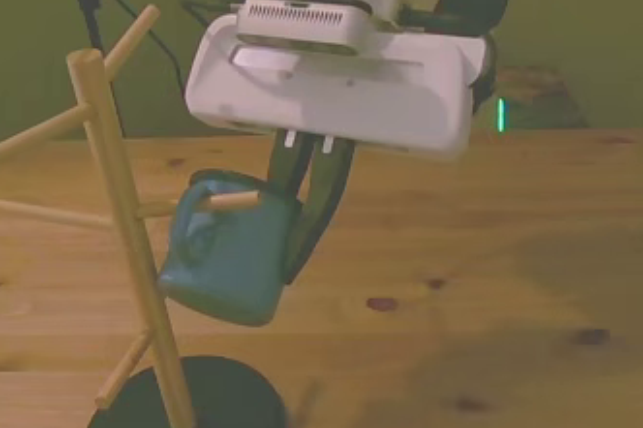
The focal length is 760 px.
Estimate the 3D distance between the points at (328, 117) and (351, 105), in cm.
1.7
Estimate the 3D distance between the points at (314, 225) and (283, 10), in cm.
14.8
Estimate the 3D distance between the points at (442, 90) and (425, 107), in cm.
1.5
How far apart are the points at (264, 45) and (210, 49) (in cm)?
3.9
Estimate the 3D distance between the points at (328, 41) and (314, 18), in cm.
1.9
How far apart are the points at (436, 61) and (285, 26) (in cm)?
10.9
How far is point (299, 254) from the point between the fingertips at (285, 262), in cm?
1.7
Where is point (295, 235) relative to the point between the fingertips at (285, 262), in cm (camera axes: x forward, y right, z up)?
-0.9, 0.7, 1.8
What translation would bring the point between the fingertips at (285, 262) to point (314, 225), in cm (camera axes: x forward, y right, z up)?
-0.5, 1.9, 2.4
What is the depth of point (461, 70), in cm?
47.4
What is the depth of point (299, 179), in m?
0.507
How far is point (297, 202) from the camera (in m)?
0.509
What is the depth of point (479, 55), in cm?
48.8
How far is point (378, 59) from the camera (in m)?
0.496
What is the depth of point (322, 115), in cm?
49.7
